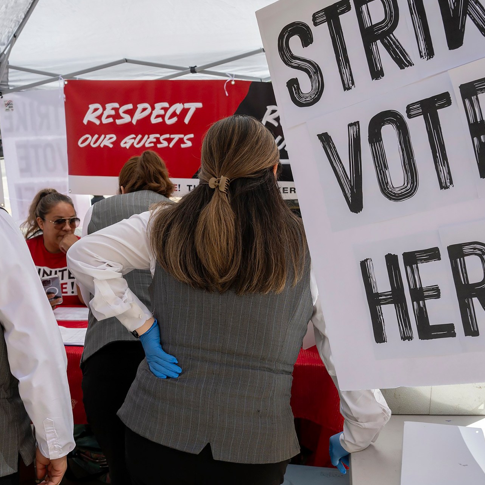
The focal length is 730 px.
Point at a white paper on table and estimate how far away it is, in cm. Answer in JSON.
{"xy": [451, 472], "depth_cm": 140.2}
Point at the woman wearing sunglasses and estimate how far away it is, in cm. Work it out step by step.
Position in the image: (53, 239)
Endpoints: (45, 189), (63, 304)
Span in pixels = sqrt((63 - 45)^2 + (304 - 189)^2) = 116 px
Actual span: about 48.6 cm
Depth = focal length * actual span / span in pixels = 730 * 48.6 / 116 = 305.8 cm
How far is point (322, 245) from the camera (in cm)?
116.6
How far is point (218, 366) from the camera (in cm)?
145.0
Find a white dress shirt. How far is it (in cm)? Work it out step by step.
Position in the image: (133, 314)
Endpoints: (75, 244), (389, 418)
Span in pixels = sqrt((389 - 75)^2 + (418 - 244)^2) = 359 px
Actual span: about 80.0 cm
Depth = focal length * actual span / span in pixels = 730 * 80.0 / 359 = 162.7 cm
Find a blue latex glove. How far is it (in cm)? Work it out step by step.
Position in the image: (158, 354)
Endpoints: (147, 330), (169, 377)
Span in pixels = sqrt((169 - 147)^2 + (377 - 330)^2) = 52 px
Actual span: about 10.7 cm
Depth = focal length * actual span / span in pixels = 730 * 10.7 / 52 = 150.2 cm
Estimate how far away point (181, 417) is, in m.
1.451
